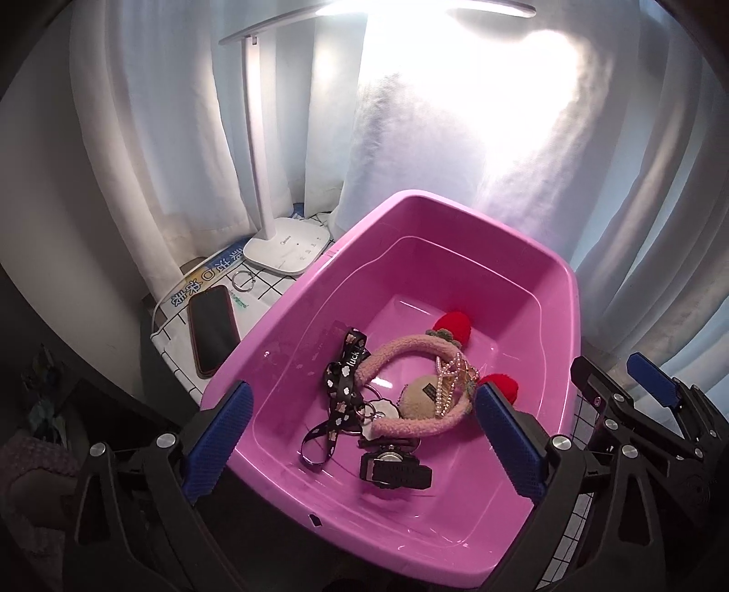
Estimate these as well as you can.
In camera coordinates, the spot at pixel (527, 320) has a depth of 34 cm.
The spot at pixel (222, 197) is at a depth of 41 cm.
Of the spot at pixel (232, 114) and the lit desk lamp at (292, 245), the one nearer the lens is the spot at pixel (232, 114).
The picture puts the spot at pixel (464, 246) at a depth of 35 cm.
The spot at pixel (284, 476) is at a depth of 17 cm.
The distance from the camera to the spot at pixel (213, 326) is 40 cm.
